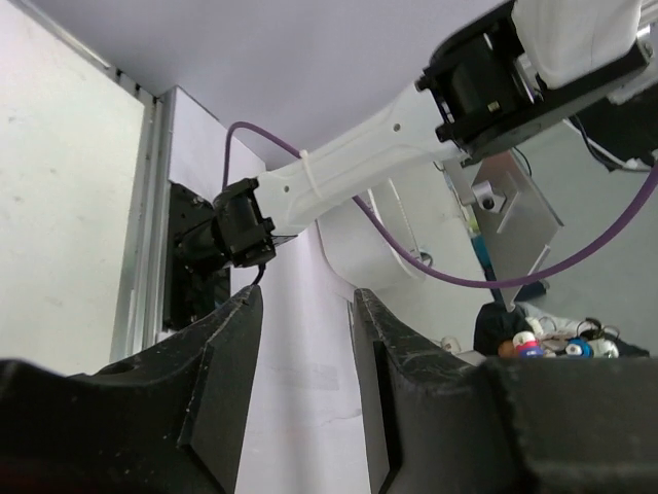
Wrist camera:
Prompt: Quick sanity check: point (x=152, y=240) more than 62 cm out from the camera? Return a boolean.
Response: False

